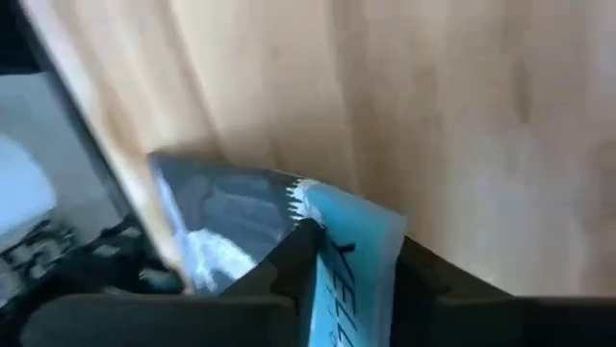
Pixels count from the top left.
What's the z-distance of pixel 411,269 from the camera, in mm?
68
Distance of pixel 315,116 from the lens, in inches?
6.2
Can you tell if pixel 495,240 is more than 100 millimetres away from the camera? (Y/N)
Y
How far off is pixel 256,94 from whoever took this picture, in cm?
16.6
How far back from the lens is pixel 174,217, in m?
0.246
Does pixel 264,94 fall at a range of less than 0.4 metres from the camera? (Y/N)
Y
